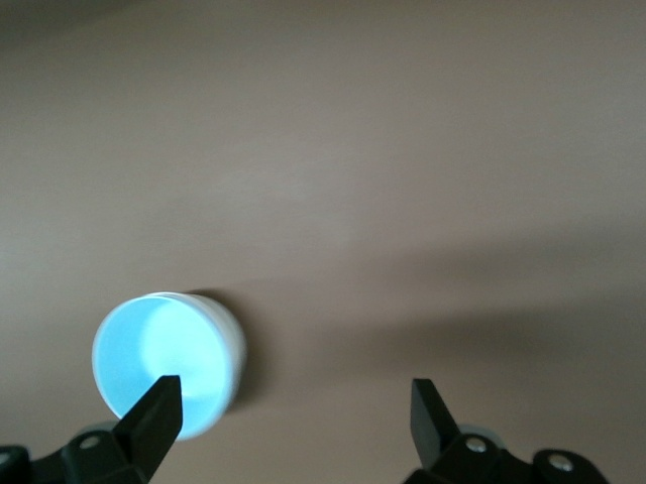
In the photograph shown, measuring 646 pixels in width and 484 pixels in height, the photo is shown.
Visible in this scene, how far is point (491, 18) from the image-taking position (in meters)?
0.305

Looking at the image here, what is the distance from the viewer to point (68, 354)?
398mm

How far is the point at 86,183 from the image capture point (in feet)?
1.253

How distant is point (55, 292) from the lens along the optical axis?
39.7 cm

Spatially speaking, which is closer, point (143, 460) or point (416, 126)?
point (143, 460)

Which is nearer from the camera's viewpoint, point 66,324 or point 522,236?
point 522,236

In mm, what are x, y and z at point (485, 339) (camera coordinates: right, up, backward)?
(131, -79, -320)

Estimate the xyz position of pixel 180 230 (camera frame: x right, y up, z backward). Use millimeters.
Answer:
(-137, 12, -367)

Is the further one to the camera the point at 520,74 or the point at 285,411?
the point at 285,411

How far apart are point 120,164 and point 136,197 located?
3.5cm

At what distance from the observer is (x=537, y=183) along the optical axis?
305 millimetres

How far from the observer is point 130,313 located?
1.090 ft

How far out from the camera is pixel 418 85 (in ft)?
1.046

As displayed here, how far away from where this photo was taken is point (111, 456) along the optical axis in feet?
0.328

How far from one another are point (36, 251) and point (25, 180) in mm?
73

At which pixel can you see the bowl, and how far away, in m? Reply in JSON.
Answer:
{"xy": [167, 361], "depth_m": 0.358}

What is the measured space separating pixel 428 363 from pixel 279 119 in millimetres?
247

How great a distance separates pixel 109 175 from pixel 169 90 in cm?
10.2
